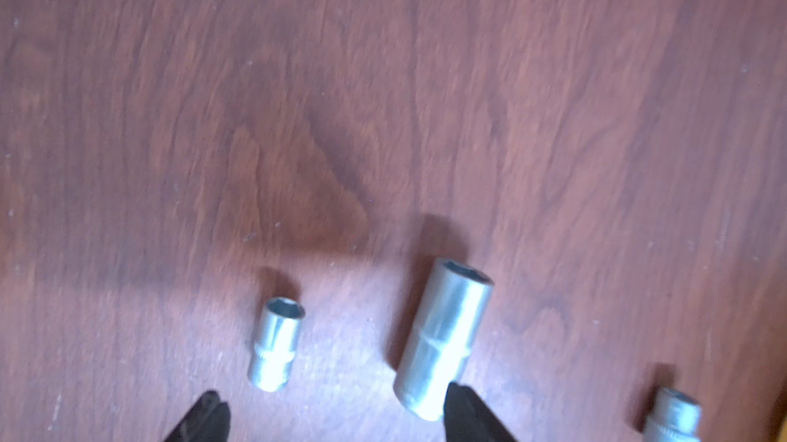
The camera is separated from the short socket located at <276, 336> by 5 in.
